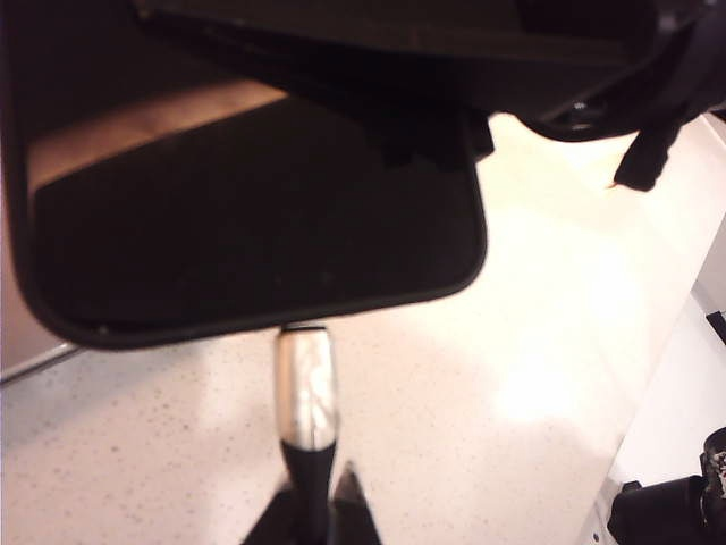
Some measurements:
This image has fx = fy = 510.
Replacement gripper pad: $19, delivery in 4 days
How far is the point at (76, 439) beyond the spot located at (251, 217) as seen from the camera?

around 8.1 centimetres

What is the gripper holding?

A stick-like tool with a metallic band

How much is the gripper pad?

$19

Given the point at (143, 227) and the point at (470, 219), return the one closer to the camera.

the point at (143, 227)

Can you tell how far the point at (498, 73) is from the camera?

around 9.2 centimetres

Is the point at (415, 499) or the point at (234, 128) the nearer one?

the point at (234, 128)

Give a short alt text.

Robot gripper over a pale speckled surface

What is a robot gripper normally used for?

Grasping and moving objects

